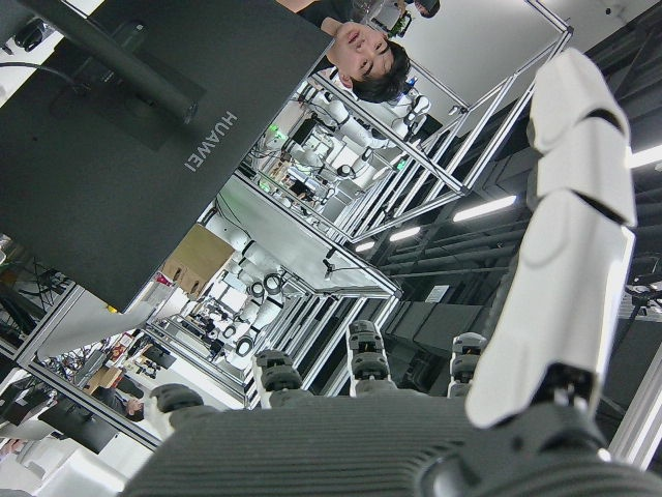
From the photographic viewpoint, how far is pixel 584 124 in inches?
3.69

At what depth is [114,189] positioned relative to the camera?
2.189ft

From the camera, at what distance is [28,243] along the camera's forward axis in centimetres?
63.8

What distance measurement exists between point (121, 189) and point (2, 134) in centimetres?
18.6

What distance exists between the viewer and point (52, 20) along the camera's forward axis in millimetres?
607

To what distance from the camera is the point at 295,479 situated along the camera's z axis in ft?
0.285

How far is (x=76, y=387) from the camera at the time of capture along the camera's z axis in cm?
203.1

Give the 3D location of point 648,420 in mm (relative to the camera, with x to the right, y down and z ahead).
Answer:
(348, 186, 525)

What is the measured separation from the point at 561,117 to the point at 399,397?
0.069 meters

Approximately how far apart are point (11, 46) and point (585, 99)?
918 mm

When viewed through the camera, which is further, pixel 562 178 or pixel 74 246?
pixel 74 246

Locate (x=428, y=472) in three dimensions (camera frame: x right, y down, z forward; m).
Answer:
(0.017, 0.039, 0.086)

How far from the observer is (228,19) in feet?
2.439

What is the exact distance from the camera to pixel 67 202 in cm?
65.7

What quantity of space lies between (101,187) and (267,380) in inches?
22.40

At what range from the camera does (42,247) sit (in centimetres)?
64.0

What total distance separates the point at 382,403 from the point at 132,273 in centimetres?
61.7

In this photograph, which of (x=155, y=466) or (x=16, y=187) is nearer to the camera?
(x=155, y=466)

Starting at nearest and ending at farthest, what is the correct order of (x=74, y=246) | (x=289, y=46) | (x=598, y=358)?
(x=598, y=358) < (x=74, y=246) < (x=289, y=46)

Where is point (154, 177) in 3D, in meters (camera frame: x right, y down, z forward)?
(-0.251, -0.105, 0.677)

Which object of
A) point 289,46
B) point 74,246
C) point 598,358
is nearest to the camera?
point 598,358

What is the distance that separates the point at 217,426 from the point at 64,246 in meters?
0.644
